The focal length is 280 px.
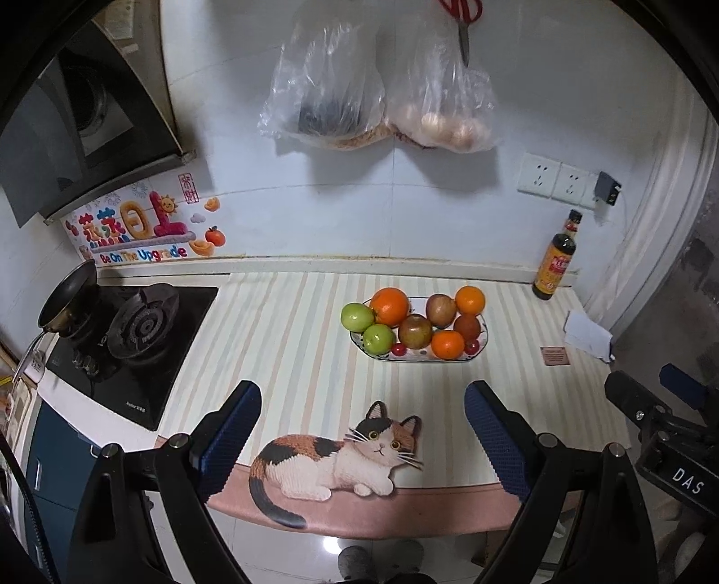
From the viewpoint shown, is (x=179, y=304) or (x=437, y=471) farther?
(x=179, y=304)

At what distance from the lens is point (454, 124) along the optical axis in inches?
12.03

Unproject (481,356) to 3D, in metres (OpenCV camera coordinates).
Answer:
(0.234, 0.098, 0.491)

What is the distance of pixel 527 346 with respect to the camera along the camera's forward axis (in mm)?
497

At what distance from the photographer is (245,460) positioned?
36.6 cm

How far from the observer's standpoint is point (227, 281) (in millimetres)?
655

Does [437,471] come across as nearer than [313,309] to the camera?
Yes

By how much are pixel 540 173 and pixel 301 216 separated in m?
0.509

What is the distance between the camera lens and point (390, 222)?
21.97 inches

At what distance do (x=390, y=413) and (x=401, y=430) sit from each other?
0.035m

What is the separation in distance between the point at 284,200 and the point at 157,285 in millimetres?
418

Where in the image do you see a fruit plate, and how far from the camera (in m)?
(483, 335), 0.494 m

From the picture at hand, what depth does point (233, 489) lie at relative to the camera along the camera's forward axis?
0.330 meters

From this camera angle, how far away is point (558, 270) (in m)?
0.511

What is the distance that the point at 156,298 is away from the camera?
1.886ft

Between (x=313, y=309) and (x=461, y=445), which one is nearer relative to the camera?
(x=461, y=445)

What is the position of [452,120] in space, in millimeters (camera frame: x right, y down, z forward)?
(125, -254, 301)

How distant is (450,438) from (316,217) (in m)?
0.497
